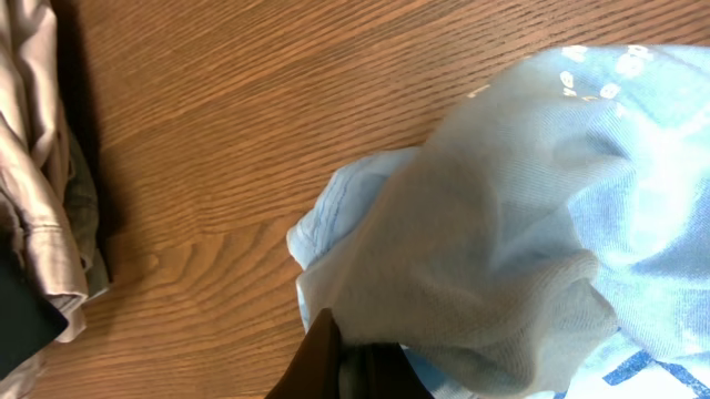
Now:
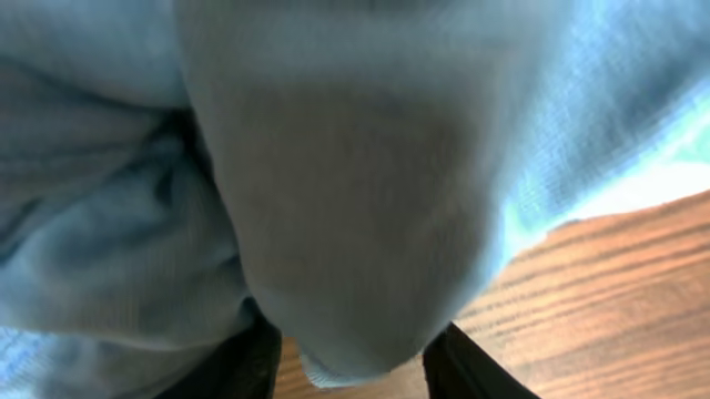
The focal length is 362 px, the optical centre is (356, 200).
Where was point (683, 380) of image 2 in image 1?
out of view
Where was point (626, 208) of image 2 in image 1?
out of view
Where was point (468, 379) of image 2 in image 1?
on the gripper
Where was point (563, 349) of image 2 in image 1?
out of view
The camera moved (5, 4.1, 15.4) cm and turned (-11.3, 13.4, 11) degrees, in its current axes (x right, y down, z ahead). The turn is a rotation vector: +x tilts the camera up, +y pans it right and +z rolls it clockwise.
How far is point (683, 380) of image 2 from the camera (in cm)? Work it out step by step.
Same point in image 1: out of view, so can't triangulate
Depth ≈ 10.8 cm
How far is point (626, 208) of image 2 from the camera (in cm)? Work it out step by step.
Same point in image 1: out of view, so can't triangulate
Depth ≈ 8.8 cm
